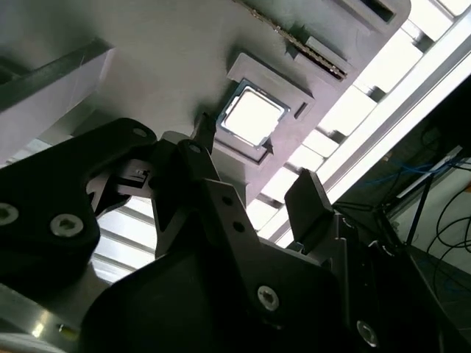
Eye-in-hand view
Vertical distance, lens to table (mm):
201
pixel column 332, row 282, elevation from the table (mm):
148
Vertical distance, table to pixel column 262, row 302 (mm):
165
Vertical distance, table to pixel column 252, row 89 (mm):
20
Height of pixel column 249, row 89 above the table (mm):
20
